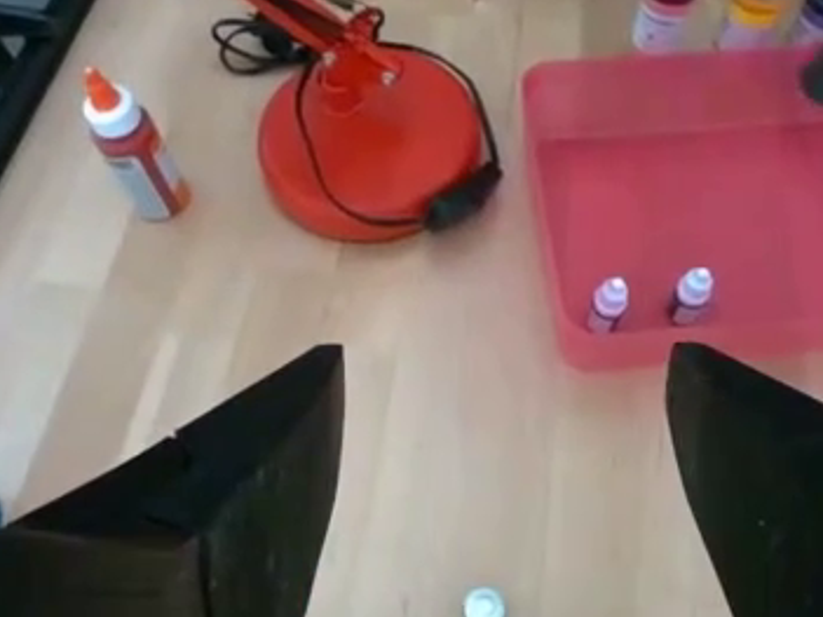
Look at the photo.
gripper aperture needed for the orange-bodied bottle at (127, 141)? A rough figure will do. about 3 centimeters
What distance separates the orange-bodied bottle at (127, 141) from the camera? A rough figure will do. about 43 centimeters
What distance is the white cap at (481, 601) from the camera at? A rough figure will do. about 35 centimeters
